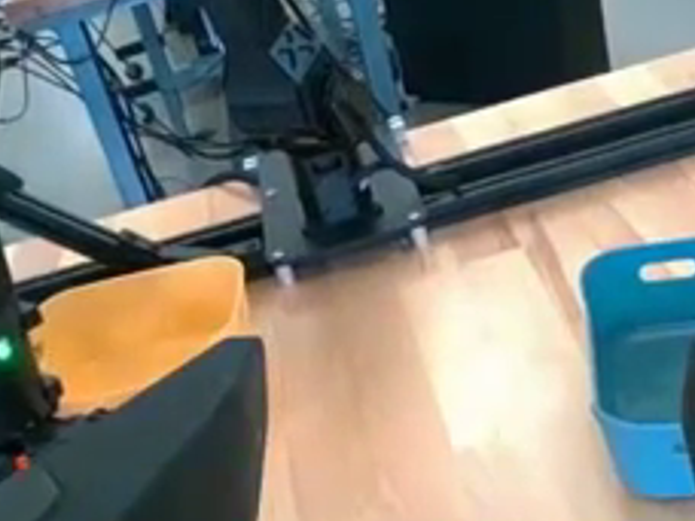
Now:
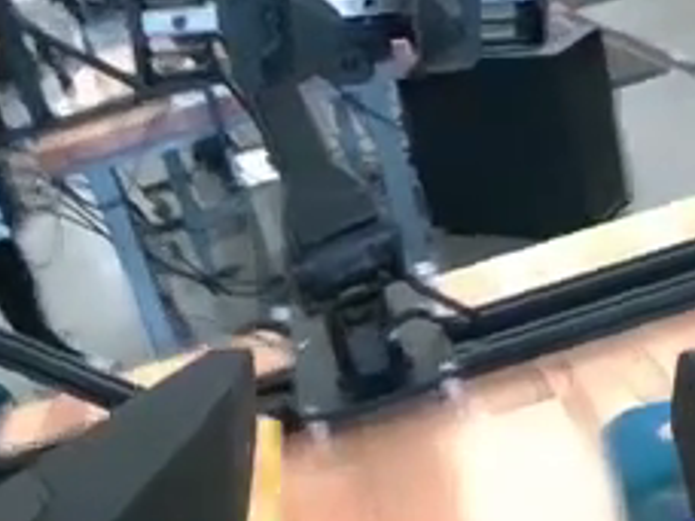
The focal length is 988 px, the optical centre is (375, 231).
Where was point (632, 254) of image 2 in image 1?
[603, 110]
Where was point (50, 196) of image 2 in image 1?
[17, 50]
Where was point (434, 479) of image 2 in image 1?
[400, 324]
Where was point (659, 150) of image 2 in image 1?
[636, 19]
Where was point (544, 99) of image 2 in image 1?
out of view
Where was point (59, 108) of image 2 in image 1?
out of view
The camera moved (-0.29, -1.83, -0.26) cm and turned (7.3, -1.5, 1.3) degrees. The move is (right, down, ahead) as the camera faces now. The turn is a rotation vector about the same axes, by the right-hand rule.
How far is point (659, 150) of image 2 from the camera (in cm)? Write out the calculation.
In image 1: (636, 19)
Lens distortion: small
Without the rotation = (636, 19) rotated by (-7.3, 1.5, -1.3) degrees = (655, 141)
Parallax in y = 141 - 150 = -9 px, too small to triangulate
Estimated depth ~ 324.8 cm
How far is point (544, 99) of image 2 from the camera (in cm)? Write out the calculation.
In image 1: out of view, so can't triangulate
Estimated depth ~ 262.5 cm
